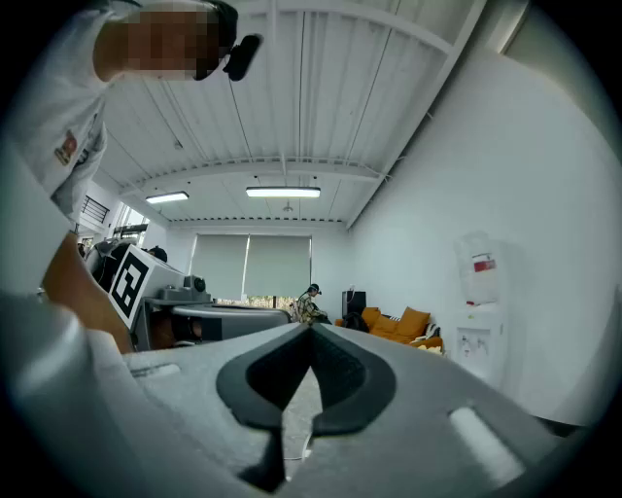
**Roughly how far is point (247, 227) from point (204, 158) in the actual scene? Roughly is fine.**
2.2 metres.

**Roughly how far is point (277, 162) from point (320, 152) in the actual scene? Roughly is fine.**
0.7 metres.

**Roughly how far is point (285, 257) from point (347, 317) in the actual scene? Roughly is fine.**
2.3 metres.

**Point (247, 227) — depth? Roughly is fine.**
3.9 metres.

